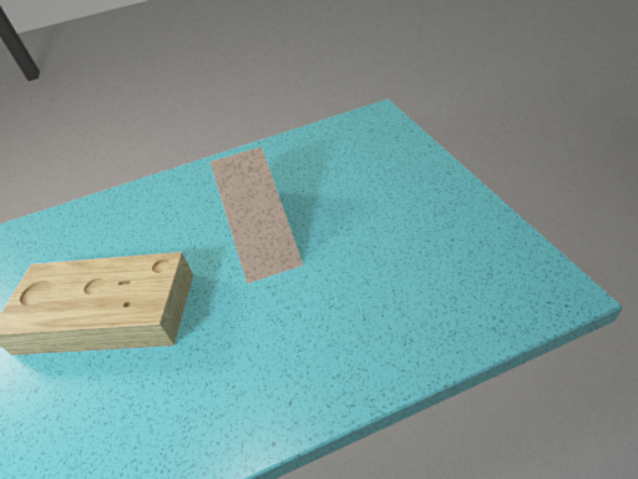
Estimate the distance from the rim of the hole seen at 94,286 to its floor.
4 millimetres
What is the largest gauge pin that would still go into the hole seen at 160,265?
22 millimetres
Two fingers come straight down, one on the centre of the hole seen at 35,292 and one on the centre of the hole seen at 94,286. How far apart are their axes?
71 millimetres
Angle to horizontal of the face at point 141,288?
0°
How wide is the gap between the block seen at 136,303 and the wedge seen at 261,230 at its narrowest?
62 millimetres
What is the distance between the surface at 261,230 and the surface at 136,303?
169 millimetres
